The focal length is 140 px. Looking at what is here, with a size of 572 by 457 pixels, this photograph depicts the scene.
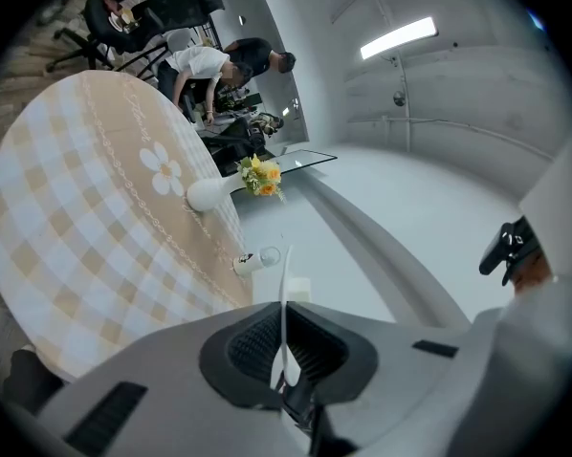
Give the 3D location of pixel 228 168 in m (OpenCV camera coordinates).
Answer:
(-0.795, -0.830, 1.820)

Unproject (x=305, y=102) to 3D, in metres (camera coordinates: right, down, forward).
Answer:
(0.422, -2.571, 2.384)

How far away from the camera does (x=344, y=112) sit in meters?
2.545

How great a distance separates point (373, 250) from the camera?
72.6 cm

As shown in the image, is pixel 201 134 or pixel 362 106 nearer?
pixel 201 134

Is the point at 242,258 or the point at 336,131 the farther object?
the point at 336,131

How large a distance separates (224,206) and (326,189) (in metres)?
0.874

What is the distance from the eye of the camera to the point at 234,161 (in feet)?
5.476

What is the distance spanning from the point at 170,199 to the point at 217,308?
1.136 ft

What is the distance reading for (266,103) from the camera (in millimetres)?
3311

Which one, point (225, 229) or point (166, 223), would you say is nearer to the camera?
point (166, 223)

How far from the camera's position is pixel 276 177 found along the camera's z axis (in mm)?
382

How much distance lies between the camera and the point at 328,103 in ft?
7.955

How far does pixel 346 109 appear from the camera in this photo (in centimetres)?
250.7

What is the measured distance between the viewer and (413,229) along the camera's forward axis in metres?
0.572

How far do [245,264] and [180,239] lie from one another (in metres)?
0.315

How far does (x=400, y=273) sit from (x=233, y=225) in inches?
35.52
